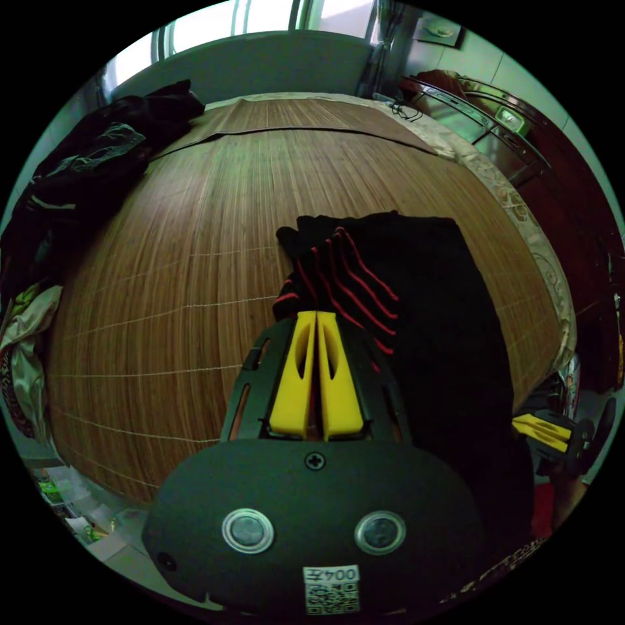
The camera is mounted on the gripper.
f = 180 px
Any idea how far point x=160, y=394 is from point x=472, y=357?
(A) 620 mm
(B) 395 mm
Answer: B
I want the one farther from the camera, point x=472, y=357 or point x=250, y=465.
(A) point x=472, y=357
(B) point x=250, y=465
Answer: A
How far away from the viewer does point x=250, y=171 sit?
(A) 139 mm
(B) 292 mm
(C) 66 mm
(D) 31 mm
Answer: B
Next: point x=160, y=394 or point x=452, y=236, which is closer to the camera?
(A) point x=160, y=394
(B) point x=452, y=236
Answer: A
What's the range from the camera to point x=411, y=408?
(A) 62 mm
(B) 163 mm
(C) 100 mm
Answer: B
